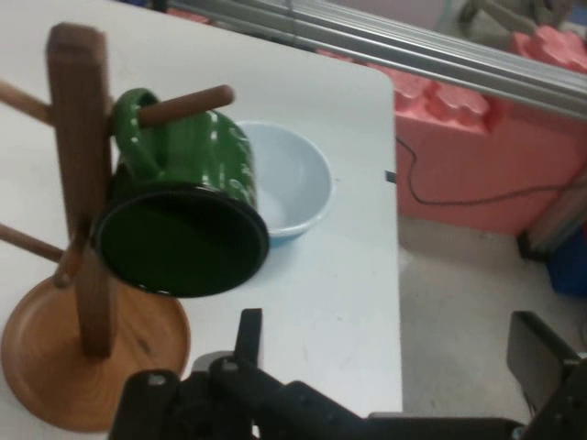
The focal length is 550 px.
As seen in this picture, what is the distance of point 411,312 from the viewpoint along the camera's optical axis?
120.6 cm

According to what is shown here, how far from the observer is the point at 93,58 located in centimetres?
23.0

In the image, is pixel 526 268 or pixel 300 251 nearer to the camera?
pixel 300 251

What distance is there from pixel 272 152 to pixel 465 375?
2.554 ft

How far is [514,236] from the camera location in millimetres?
1394

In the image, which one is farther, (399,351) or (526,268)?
(526,268)

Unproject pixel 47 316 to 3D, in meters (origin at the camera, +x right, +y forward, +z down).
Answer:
(-0.202, 0.459, 0.080)

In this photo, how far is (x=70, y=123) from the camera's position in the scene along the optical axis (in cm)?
25.4

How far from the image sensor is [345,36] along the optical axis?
0.94 metres

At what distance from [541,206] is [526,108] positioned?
12.26 inches

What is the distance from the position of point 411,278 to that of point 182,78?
30.12 inches

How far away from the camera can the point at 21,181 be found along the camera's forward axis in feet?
1.80

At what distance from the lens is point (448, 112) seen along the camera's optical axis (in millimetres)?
1128

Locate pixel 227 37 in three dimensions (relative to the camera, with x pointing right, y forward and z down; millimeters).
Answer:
(-91, 757, -248)

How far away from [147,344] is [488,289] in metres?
1.00

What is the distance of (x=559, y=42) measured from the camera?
1.08 m

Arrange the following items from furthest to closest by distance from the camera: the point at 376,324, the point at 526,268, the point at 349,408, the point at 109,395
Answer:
the point at 526,268, the point at 376,324, the point at 349,408, the point at 109,395
